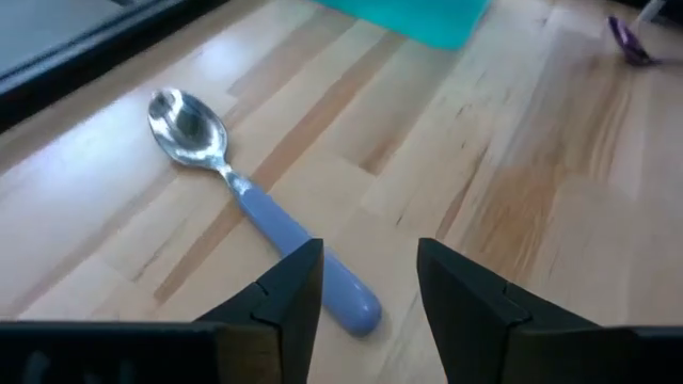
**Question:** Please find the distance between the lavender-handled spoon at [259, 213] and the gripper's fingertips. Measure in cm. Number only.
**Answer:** 7.5

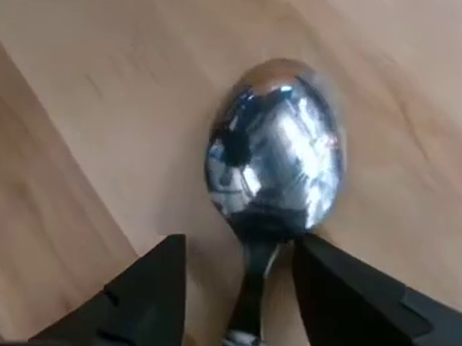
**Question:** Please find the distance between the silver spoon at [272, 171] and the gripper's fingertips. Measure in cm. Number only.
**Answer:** 2.3

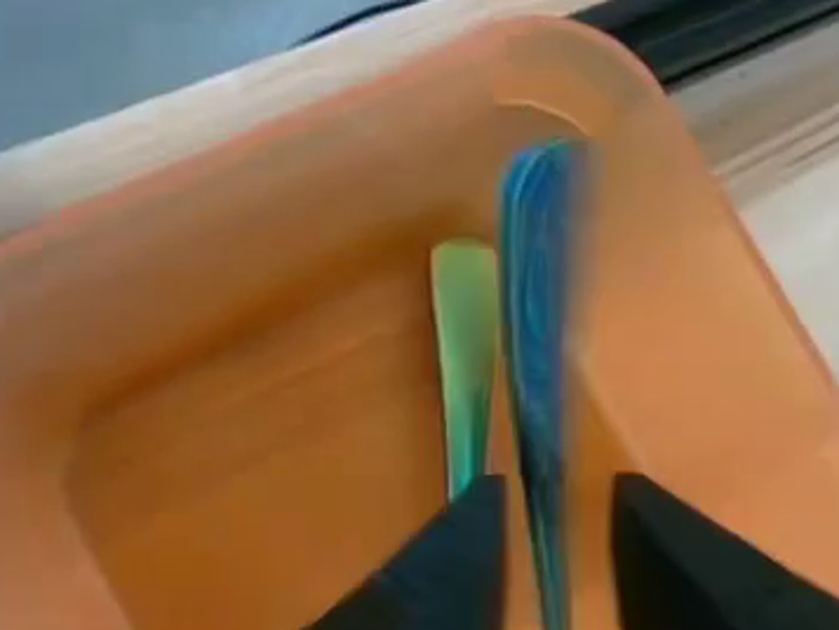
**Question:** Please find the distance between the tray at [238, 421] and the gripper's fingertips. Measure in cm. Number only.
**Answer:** 8.2

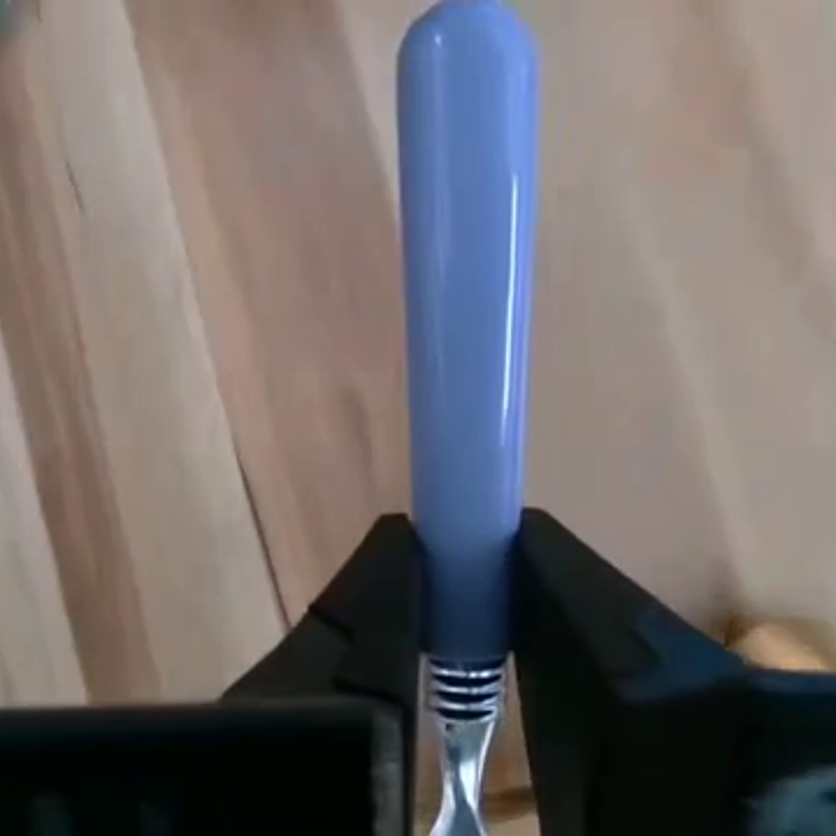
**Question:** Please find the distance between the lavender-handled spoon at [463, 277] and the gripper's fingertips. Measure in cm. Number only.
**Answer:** 4.2

